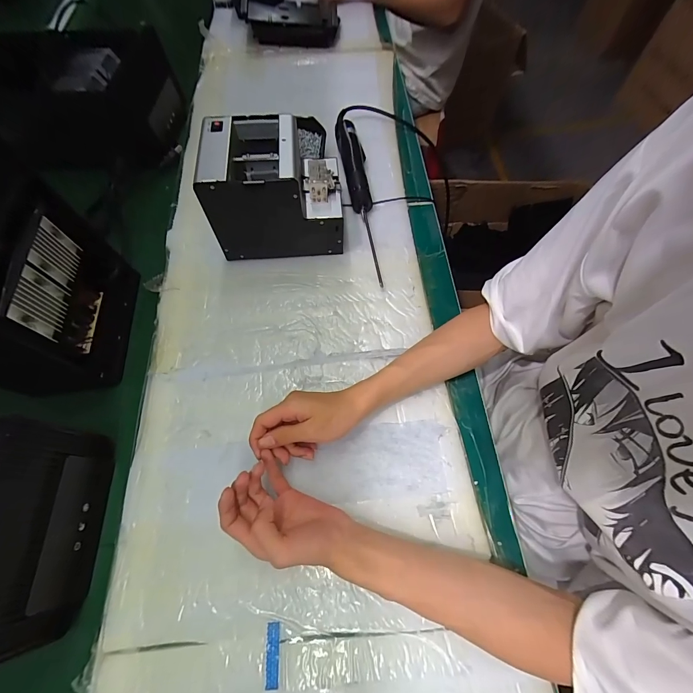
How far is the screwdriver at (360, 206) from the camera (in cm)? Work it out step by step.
Edge pixels: (341, 111), (382, 288)
True size across the line of sight ≈ 30.2 cm
Size in the image = sqrt((382 - 341)^2 + (288 - 111)^2) = 182 px
Focal length ≈ 330 px
Depth = focal length * true size / size in the image = 330 * 30.2 / 182 = 54.8 cm
